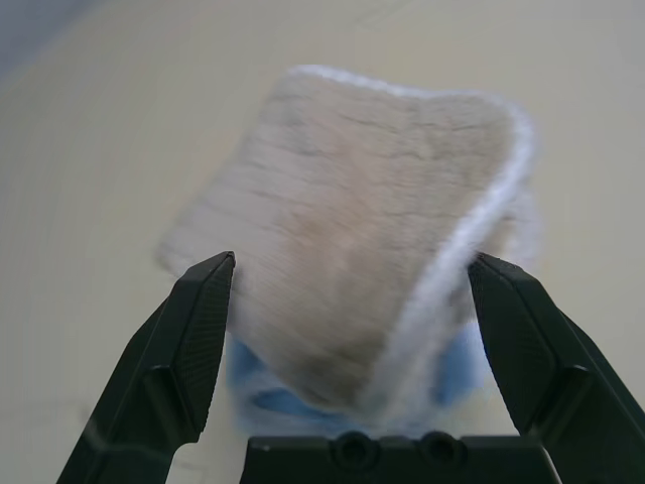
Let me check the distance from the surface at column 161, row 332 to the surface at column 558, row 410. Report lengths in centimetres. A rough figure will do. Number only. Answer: 9
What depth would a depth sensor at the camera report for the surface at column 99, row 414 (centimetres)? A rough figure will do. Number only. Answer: 7
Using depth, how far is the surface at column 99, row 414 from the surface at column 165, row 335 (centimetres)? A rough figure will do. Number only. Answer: 2
